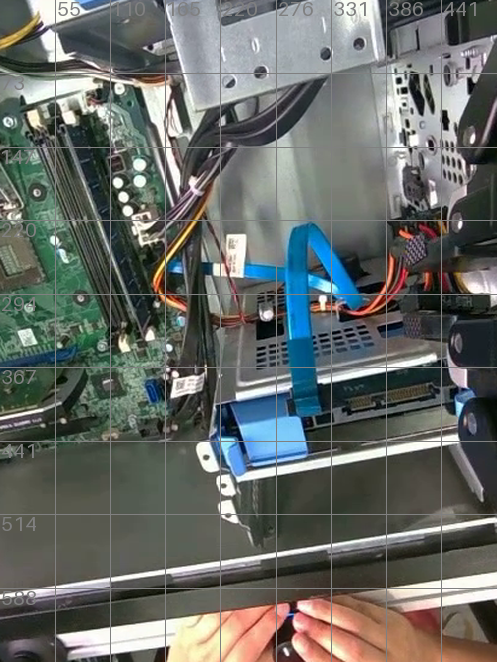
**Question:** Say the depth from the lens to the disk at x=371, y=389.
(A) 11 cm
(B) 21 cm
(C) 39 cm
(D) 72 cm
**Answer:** B

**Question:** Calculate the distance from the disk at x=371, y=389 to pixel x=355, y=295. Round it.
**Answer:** 5 cm.

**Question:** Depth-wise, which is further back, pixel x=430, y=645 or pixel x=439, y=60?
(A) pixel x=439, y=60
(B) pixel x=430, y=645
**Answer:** B

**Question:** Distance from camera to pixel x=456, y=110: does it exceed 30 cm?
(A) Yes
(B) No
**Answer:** B

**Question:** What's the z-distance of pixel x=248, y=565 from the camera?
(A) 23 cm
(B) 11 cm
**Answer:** A

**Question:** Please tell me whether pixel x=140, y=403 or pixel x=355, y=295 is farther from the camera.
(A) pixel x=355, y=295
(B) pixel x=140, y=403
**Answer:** B

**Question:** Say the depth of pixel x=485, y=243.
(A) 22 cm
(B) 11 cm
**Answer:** B

